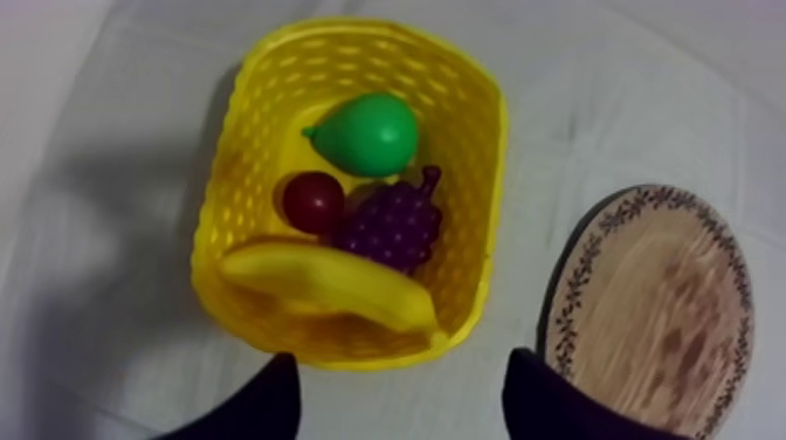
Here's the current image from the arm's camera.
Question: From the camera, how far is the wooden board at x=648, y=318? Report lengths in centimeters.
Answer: It's roughly 41.1 centimeters from the lens.

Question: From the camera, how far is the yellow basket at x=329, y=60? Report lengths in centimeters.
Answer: It's roughly 31.3 centimeters from the lens.

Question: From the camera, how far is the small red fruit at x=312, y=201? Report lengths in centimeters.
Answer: It's roughly 33.1 centimeters from the lens.

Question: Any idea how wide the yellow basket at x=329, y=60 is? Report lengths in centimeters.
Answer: Maybe 17.9 centimeters.

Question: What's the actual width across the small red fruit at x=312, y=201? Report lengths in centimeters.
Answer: I'd put it at 4.7 centimeters.

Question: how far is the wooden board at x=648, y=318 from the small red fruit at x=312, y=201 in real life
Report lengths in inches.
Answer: I'd say 14.0 inches.

